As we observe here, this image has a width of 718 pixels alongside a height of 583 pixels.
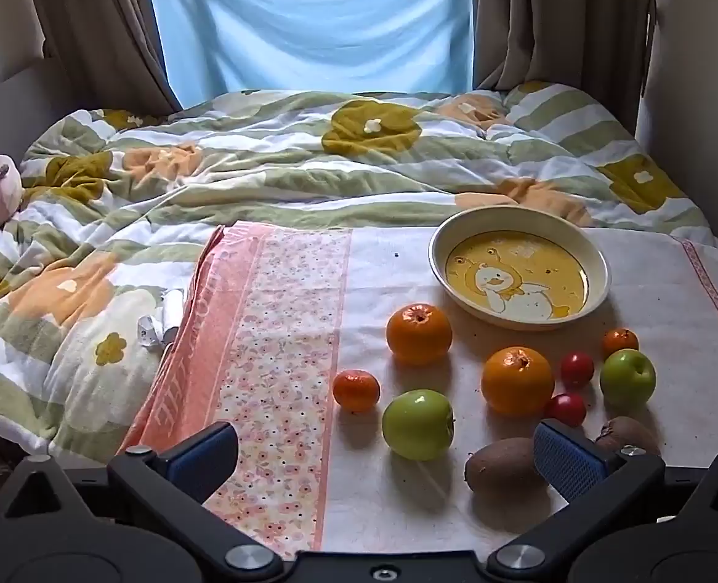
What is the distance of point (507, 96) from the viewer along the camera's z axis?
1.350 metres

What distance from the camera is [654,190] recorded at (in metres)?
0.887

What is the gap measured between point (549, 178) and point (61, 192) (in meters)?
1.193

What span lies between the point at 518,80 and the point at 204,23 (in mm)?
1141

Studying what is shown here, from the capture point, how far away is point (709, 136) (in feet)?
3.173

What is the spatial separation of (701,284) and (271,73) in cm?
157.2

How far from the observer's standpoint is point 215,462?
0.409 feet

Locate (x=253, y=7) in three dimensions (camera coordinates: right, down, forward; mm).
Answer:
(-395, -1039, 1412)

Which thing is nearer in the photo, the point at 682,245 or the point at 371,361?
the point at 371,361

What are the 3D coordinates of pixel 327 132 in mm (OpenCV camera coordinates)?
(-87, -424, 1170)

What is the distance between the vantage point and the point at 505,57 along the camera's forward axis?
1289 mm

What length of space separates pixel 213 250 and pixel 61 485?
514 mm

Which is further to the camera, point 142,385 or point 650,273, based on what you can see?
point 142,385

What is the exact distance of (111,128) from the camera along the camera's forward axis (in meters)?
1.292

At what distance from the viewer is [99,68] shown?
1.352 metres

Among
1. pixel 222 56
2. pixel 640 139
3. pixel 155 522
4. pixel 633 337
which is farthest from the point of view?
pixel 222 56

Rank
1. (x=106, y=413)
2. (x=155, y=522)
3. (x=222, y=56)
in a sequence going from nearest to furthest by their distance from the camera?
(x=155, y=522), (x=106, y=413), (x=222, y=56)

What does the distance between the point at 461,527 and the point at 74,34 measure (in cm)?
185.1

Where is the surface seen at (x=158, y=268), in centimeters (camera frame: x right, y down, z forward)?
(-40.7, -5.0, 87.2)

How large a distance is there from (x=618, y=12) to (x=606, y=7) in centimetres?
5.9

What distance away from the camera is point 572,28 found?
3.776ft

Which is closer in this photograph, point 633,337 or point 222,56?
point 633,337

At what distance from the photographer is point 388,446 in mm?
356
